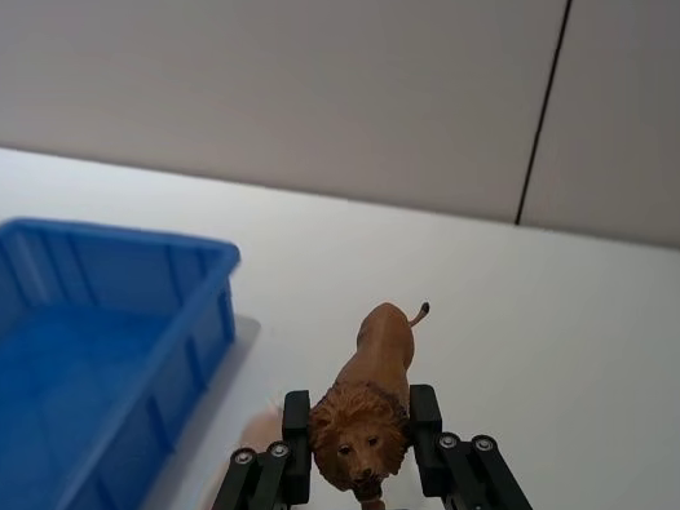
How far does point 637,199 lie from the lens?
0.457 m

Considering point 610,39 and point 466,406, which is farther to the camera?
point 610,39

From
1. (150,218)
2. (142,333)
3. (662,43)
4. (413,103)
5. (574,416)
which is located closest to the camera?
(574,416)

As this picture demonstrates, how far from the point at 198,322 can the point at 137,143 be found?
1.262ft

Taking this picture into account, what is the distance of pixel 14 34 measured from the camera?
56.7cm

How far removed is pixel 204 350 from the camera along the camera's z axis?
31.6 centimetres

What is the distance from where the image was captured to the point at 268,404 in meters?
0.317

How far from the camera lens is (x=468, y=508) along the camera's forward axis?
13.0cm

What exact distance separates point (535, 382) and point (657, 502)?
0.092m

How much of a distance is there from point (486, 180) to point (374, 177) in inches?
4.41

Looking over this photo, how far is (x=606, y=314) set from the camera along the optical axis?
1.268 feet

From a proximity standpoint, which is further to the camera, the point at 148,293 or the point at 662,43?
the point at 662,43

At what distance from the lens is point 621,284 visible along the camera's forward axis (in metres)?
0.418

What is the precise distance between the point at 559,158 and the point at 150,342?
14.89 inches

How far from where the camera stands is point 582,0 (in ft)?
1.301

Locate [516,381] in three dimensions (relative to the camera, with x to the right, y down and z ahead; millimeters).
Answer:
(116, 84, 331)

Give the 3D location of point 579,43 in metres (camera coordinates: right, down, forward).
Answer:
(0.192, -0.170, 0.411)

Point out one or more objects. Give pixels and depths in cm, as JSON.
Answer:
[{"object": "brown lion doll", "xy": [366, 394], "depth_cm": 15.8}, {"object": "box", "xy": [76, 354], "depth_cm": 34.6}]
